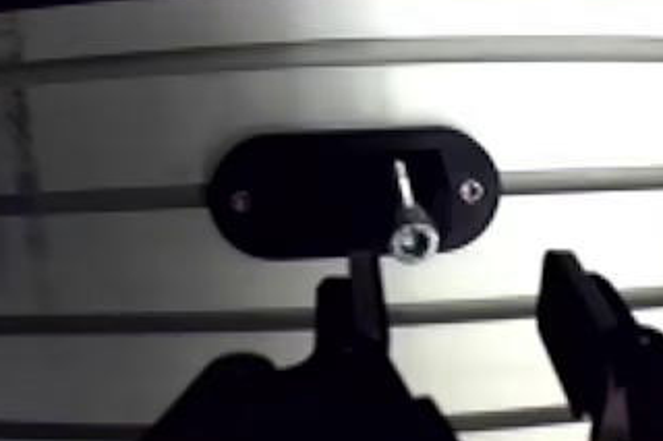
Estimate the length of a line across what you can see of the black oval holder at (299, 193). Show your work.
Physical span ≈ 10.6 cm
Opposite edges: (204, 193), (502, 193)
Span in pixels = 502 - 204 = 298 px
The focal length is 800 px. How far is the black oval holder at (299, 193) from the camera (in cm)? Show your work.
Depth = focal length · physical span / span in pixels = 800 · 10.6 / 298 = 28.5 cm
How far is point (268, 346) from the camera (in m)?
0.307
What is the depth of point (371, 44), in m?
0.286
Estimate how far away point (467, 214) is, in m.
0.281
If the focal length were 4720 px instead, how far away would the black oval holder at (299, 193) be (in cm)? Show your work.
Depth = focal length · physical span / span in pixels = 4720 · 10.6 / 298 = 167.9 cm
